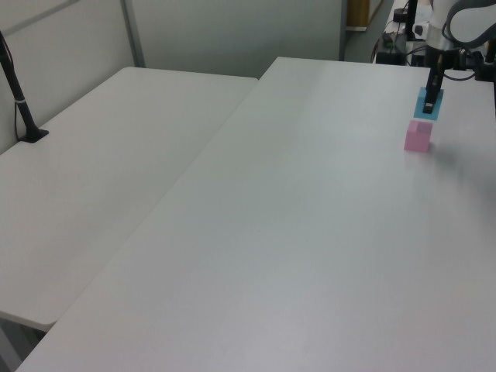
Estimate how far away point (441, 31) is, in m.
1.09
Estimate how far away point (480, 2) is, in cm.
93.0
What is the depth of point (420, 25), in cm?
115.3
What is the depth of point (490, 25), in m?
0.93
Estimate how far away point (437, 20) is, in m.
1.08
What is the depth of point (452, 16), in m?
0.97
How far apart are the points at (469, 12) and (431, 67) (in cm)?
22.0
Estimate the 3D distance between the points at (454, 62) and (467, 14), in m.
0.21
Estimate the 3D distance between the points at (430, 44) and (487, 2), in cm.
20.7
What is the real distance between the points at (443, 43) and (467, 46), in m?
0.12
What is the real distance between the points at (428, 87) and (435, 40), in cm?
11.0
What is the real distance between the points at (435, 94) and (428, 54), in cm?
9.9
